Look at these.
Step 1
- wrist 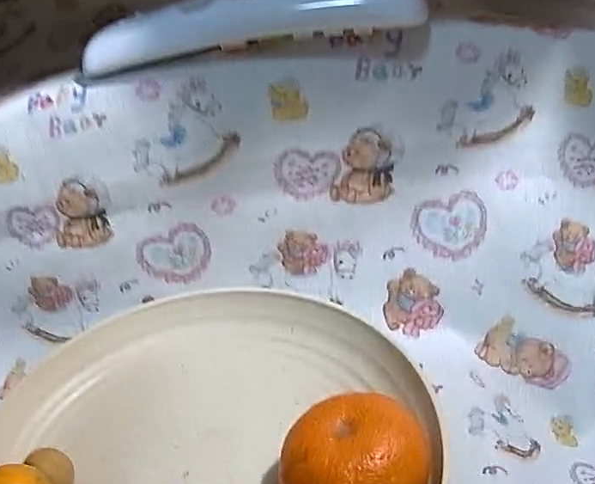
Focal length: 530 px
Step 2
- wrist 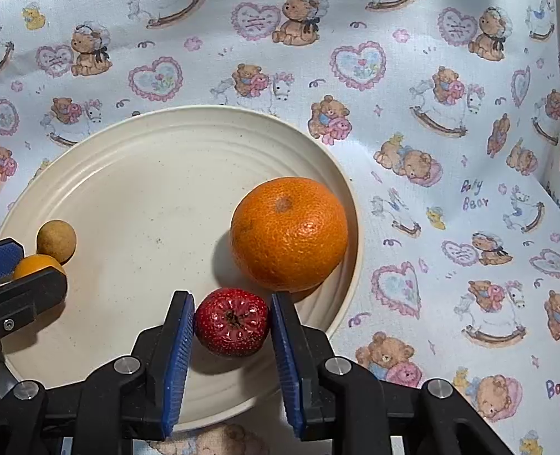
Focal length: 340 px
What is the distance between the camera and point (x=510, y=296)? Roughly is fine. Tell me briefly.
Somewhere near 16 centimetres.

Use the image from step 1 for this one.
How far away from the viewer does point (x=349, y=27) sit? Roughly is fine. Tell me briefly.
Depth: 19 centimetres.

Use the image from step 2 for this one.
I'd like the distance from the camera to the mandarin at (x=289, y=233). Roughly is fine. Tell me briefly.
The depth is 13 centimetres.

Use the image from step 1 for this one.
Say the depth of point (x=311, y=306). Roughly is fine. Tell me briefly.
Close to 24 centimetres.

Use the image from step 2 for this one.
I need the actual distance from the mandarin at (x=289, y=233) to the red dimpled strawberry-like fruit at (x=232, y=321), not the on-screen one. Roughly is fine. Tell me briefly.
About 4 centimetres apart.

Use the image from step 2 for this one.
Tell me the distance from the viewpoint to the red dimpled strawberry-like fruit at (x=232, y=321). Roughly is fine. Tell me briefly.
The red dimpled strawberry-like fruit at (x=232, y=321) sits about 11 centimetres away.

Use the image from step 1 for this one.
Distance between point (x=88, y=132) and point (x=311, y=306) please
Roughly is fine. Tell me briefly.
approx 13 centimetres

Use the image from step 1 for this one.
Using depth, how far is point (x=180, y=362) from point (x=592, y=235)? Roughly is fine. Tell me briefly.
Looks like 21 centimetres.

